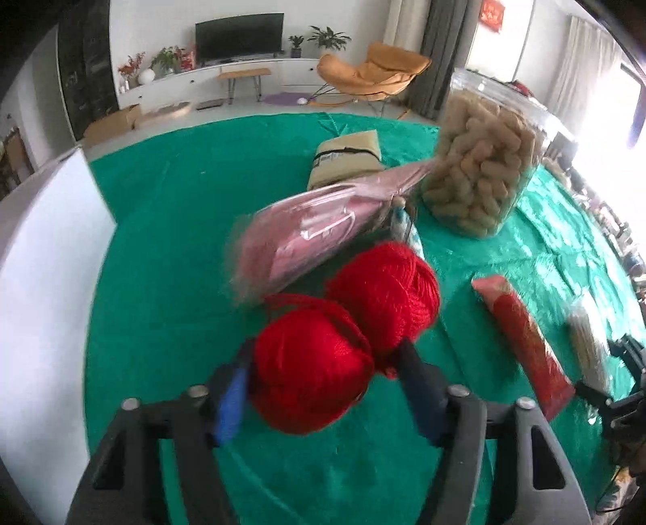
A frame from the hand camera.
Input: Tell me the distance from the camera to the point at [341, 286]. Answer in metres.
Output: I'd estimate 0.116 meters.
Input: Tell which is farther away: the point at [457, 149] or the pink plastic bag near [299, 238].
Output: Farther: the point at [457, 149]
Input: Report the depth value at the point at [345, 433]. Answer in metres.
Output: About 0.128 meters from the camera.
Input: If I'm looking through this camera, how far away is the point at [233, 104] (metres)?
Output: Estimated at 1.806 meters.
Input: Is the point at [276, 234] more in the foreground than the point at [184, 100]? True or false?
Output: True.
Input: Looking at this photo, what's the depth of the point at [147, 273] (metres)?
Output: About 0.173 meters from the camera.
